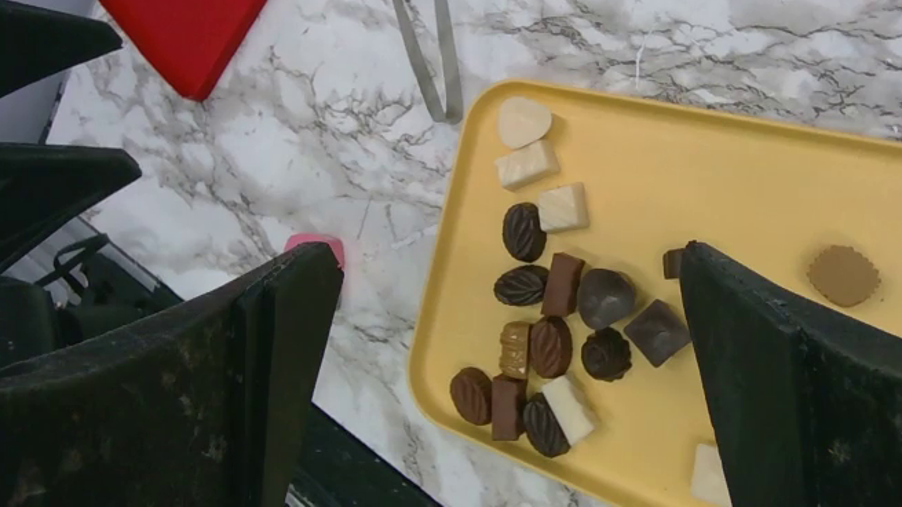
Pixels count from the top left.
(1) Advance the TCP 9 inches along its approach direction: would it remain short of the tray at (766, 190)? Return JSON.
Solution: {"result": false}
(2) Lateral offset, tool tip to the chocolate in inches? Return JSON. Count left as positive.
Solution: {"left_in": -1.9}
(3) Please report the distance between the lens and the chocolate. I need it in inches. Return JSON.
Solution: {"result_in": 12.7}
